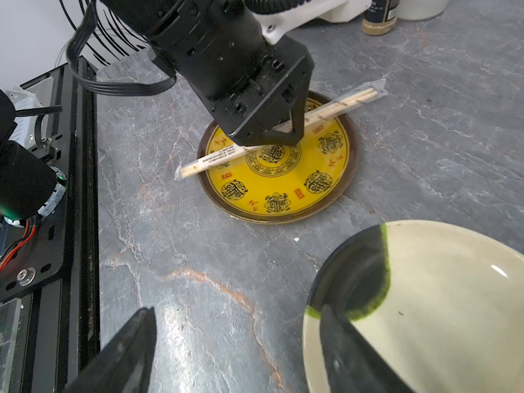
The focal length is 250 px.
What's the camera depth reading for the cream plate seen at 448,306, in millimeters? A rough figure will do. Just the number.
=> 155
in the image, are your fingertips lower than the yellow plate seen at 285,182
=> yes
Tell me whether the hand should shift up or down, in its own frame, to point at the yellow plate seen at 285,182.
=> down
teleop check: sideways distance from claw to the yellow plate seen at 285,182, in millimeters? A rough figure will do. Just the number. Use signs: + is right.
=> +43
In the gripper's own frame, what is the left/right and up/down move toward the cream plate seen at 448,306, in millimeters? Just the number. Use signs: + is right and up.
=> (+129, -49)
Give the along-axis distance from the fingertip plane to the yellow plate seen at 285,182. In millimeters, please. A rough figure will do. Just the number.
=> 141
